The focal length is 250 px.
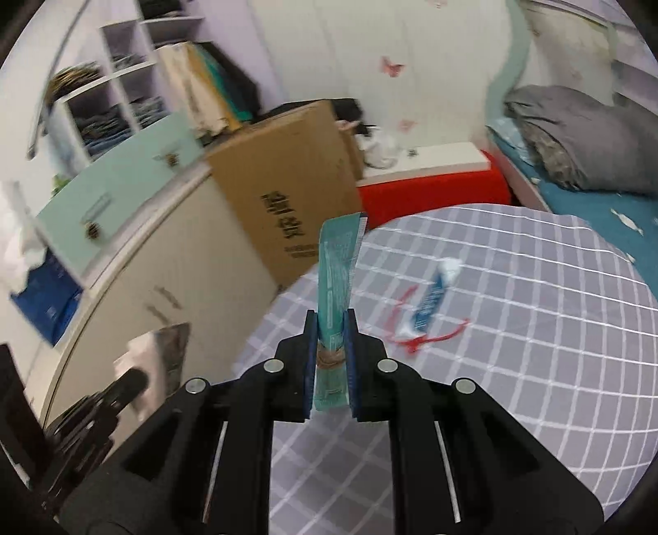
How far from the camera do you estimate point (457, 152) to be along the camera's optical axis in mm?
1153

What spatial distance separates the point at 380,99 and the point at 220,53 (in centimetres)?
91.5

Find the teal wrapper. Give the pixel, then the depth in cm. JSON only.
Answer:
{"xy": [335, 280], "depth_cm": 12.3}

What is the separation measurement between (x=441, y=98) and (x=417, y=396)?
1.492 m

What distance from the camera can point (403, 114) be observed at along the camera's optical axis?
48.32 inches

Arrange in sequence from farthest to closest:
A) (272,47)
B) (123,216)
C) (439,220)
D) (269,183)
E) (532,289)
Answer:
(272,47) → (269,183) → (123,216) → (439,220) → (532,289)

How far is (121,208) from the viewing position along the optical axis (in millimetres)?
619

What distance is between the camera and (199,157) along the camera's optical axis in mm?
946

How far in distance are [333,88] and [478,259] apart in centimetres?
131.6

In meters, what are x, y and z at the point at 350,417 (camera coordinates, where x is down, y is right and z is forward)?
(0.147, 0.019, 0.194)

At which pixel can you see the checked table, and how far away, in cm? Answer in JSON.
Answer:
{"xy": [535, 329], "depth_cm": 18.3}

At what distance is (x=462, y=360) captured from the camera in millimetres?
198

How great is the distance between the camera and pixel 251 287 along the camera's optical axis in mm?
1115

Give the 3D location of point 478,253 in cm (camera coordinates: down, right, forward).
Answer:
(0.0, 18.6, 28.0)

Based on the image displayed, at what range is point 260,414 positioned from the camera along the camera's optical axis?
0.057m

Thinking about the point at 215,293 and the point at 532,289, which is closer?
the point at 532,289

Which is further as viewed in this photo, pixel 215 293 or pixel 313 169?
pixel 215 293

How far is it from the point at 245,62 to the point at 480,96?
1320 millimetres

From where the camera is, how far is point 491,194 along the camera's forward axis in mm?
1056
